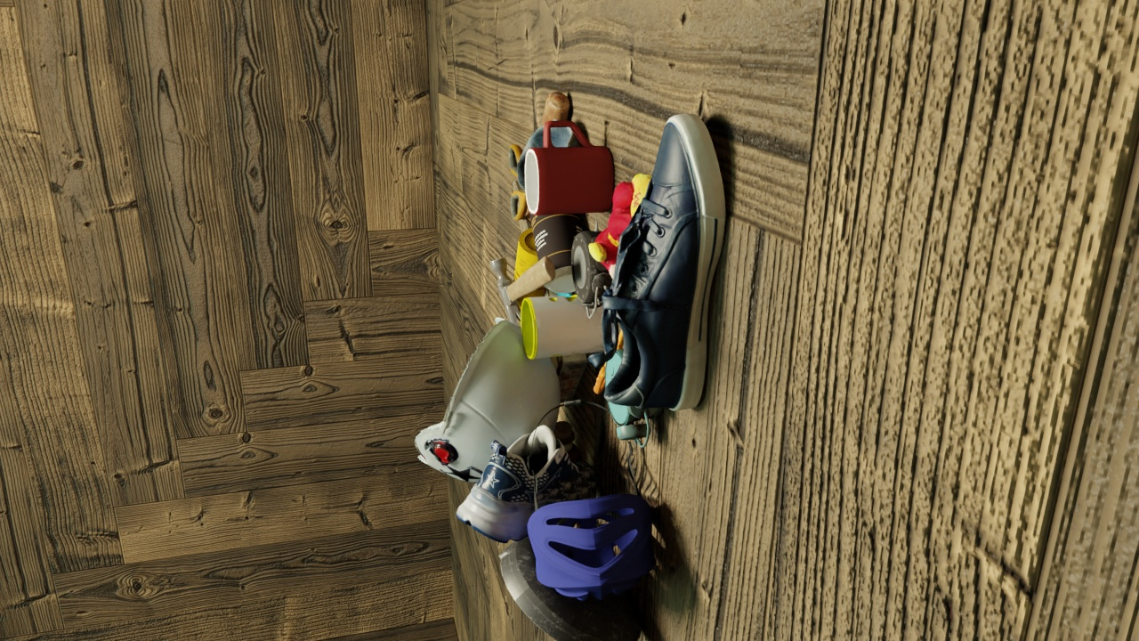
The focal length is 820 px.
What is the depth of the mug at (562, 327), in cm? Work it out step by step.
Opposite edges: (520, 326), (601, 326)
Real span ≈ 11.0 cm
Apparent span = 601 − 520 = 81 px
Distance from the camera = focal length × real span / apparent span = 820 × 11.0 / 81 = 111.4 cm
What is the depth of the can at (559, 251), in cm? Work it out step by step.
Opposite edges: (559, 214), (559, 292)
Real span ≈ 11.0 cm
Apparent span = 292 − 214 = 78 px
Distance from the camera = focal length × real span / apparent span = 820 × 11.0 / 78 = 115.6 cm
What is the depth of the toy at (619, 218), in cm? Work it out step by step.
Opposite edges: (641, 173), (601, 265)
Real span ≈ 10.9 cm
Apparent span = √((641 − 601)² + (265 − 173)²) = 100 px
Distance from the camera = focal length × real span / apparent span = 820 × 10.9 / 100 = 89.4 cm
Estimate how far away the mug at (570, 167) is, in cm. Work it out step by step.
Opposite edges: (568, 121), (568, 214)
Real span ≈ 11.9 cm
Apparent span = 214 − 121 = 93 px
Distance from the camera = focal length × real span / apparent span = 820 × 11.9 / 93 = 104.9 cm
